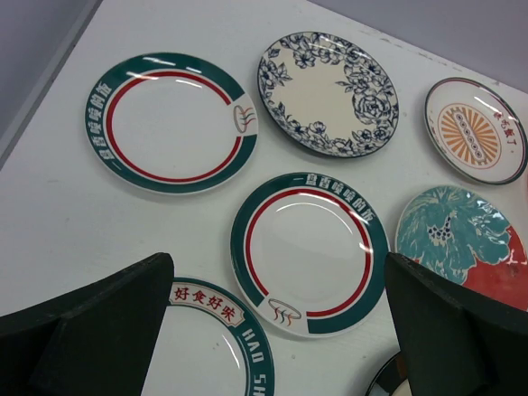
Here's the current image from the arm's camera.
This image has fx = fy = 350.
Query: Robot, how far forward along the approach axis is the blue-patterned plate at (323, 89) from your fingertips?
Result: 40.0 cm
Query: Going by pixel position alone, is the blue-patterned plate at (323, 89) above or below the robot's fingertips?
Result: above
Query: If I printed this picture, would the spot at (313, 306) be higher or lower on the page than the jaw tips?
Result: lower
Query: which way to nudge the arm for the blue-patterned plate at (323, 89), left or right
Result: right
